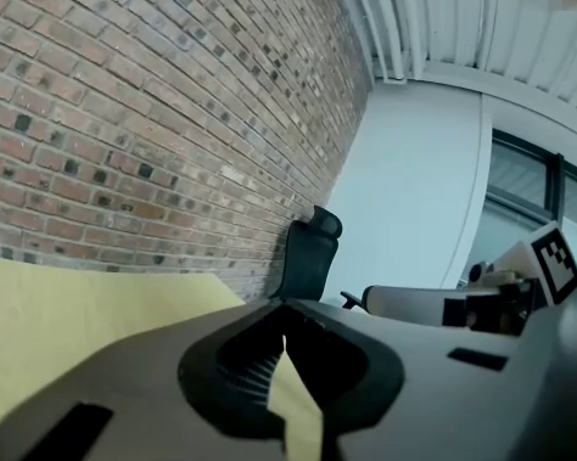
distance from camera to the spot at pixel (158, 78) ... 14.1 in
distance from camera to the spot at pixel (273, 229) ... 44.3 in
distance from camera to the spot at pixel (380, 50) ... 38.6 in
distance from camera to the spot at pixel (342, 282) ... 56.0 in
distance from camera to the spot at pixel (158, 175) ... 19.7 in
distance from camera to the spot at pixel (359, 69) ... 46.0 in
